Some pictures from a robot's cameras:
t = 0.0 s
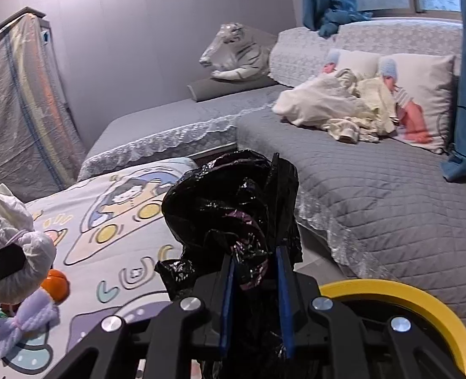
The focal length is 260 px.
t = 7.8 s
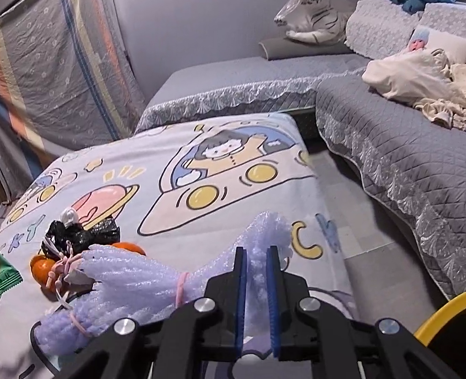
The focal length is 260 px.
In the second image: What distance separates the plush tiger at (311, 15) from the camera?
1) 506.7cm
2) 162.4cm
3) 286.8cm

2

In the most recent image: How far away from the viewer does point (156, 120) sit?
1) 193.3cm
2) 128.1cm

2

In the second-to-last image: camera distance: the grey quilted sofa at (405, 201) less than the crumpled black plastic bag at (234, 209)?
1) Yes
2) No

2

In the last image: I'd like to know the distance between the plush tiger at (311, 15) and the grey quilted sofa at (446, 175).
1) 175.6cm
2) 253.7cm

1

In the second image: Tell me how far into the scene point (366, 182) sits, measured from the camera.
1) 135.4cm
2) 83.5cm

2

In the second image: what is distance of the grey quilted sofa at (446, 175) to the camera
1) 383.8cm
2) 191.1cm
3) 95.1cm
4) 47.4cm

4

